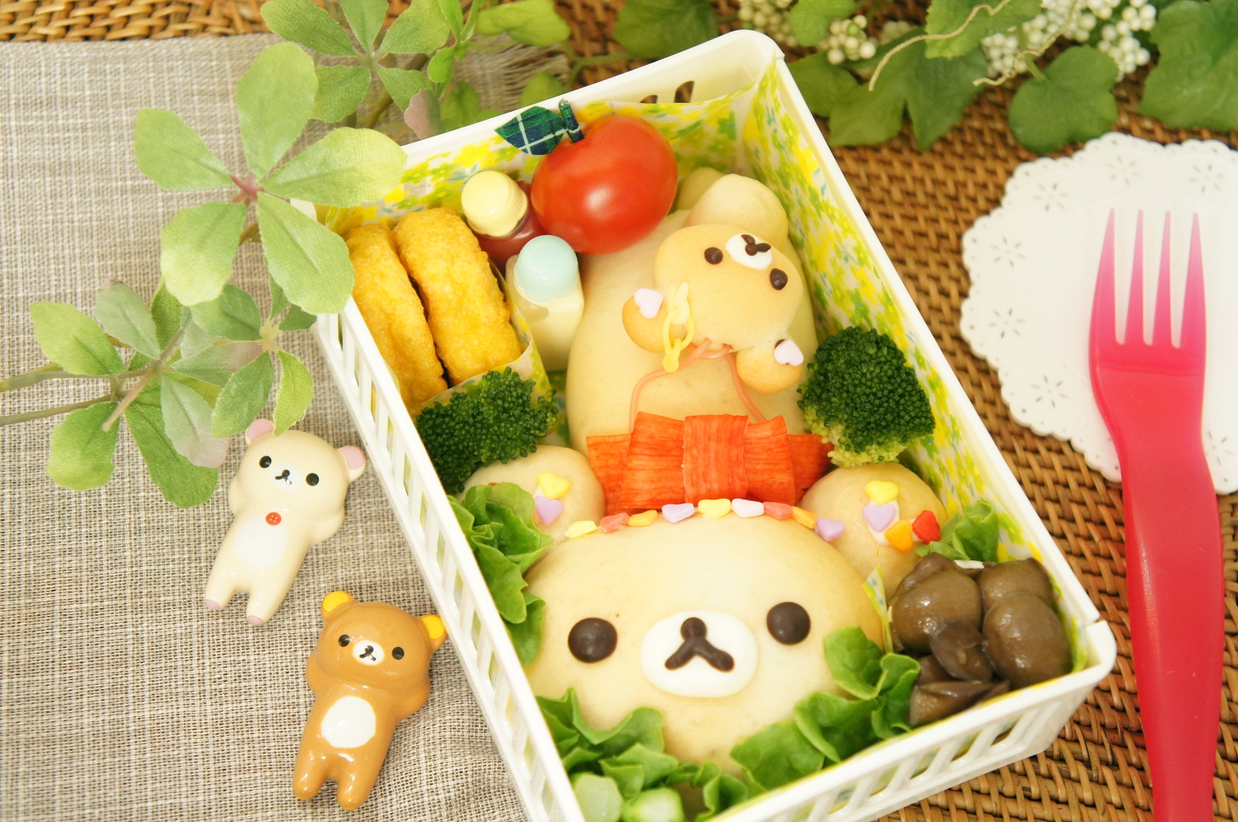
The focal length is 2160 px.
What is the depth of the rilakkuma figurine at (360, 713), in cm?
47.3
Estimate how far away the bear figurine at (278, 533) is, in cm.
49.2
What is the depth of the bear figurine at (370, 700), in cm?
47.3
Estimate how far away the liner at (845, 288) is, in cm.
47.6
